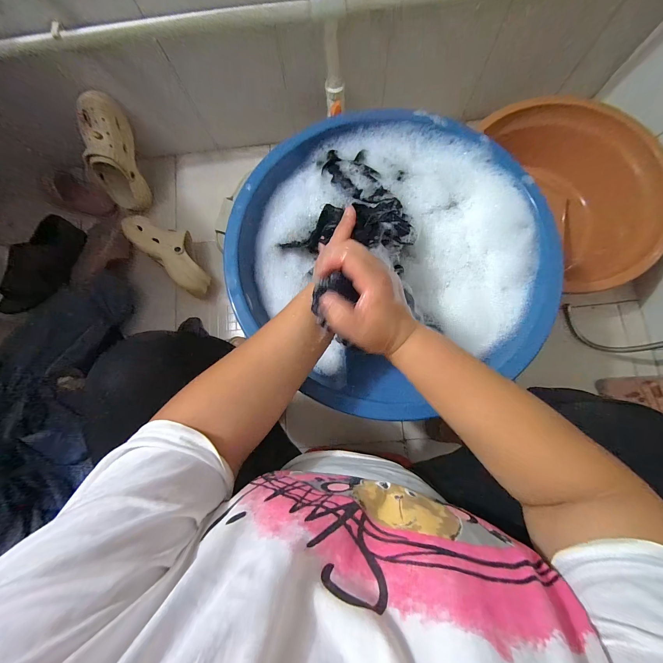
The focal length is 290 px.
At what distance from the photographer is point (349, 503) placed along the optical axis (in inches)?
8.10

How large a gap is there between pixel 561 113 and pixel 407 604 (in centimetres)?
104.7

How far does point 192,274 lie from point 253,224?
13.94 inches

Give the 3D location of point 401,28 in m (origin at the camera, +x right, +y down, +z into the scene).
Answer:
(0.157, -0.680, 0.646)

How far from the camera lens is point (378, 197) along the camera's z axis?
471mm

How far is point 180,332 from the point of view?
74.0 cm

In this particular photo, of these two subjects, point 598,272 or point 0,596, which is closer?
point 0,596

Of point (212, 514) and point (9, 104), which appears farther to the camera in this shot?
point (9, 104)

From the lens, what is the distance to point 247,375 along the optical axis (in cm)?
27.3

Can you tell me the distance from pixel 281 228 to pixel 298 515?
413 mm

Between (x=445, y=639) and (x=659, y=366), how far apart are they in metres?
0.957

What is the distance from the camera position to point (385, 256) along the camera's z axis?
36.8cm

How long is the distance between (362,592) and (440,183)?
1.718 ft

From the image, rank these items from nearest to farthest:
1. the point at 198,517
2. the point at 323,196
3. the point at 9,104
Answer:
the point at 198,517 < the point at 323,196 < the point at 9,104

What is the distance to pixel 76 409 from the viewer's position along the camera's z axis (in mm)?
647

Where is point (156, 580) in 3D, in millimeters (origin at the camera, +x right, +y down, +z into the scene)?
(-99, 141, 163)

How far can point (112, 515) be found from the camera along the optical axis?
178 mm

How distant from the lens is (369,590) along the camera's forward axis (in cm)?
17.7

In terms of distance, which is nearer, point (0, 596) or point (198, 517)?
point (0, 596)

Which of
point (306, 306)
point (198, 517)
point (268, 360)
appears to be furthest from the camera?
point (306, 306)

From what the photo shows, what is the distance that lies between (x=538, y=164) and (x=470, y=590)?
1027 mm

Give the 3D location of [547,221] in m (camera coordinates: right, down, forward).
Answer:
(0.326, -0.166, 0.434)

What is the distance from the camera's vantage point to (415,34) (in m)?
0.661
